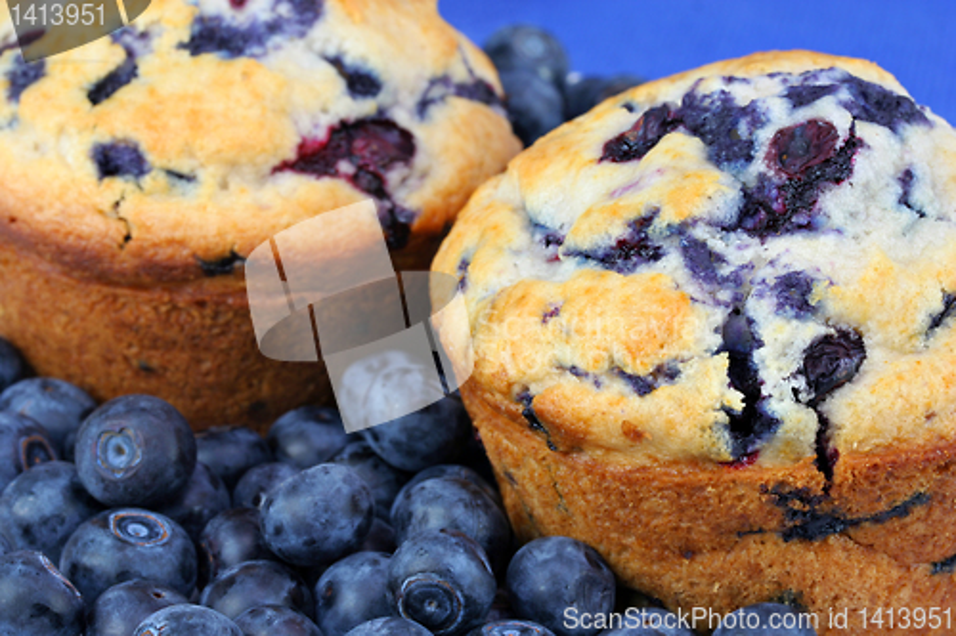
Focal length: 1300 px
Q1. Say whether the surface at (301, 209) sits closer to the lens than the blueberry at (129, 552) does.
Options: Yes | No
A1. No

Q2. Give the depth of the surface at (88, 148) relative to the camera.
Options: 30 cm | 18 cm
A2. 18 cm

Q3. Estimate the true distance between the blueberry at (129, 552) and the surface at (826, 264).
Options: 4 cm | 9 cm
A3. 9 cm

